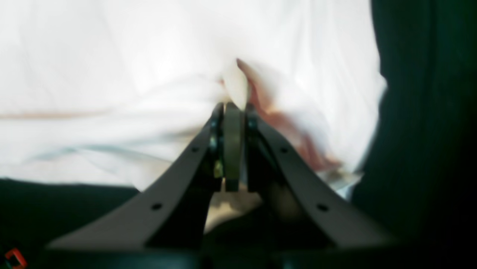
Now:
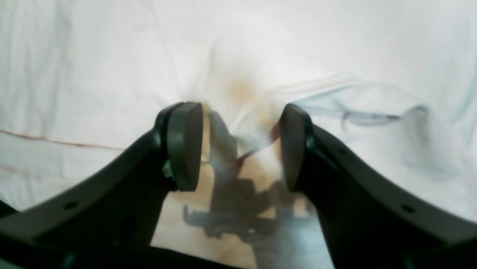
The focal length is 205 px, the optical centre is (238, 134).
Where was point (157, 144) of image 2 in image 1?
on the gripper
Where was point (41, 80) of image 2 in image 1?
out of view
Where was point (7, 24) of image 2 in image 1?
out of view
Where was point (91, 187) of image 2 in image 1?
on the gripper
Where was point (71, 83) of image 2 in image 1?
out of view
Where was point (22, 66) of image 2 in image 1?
out of view
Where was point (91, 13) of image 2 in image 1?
out of view
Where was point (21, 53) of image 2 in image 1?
out of view
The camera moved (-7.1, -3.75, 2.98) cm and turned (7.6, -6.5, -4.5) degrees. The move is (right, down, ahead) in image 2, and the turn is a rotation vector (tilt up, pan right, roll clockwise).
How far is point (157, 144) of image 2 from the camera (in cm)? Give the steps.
Same point in image 1: it moves with the camera, so can't triangulate
Depth ≈ 8.3 cm
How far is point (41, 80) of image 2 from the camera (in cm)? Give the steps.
Same point in image 1: out of view, so can't triangulate
Depth ≈ 19.7 cm
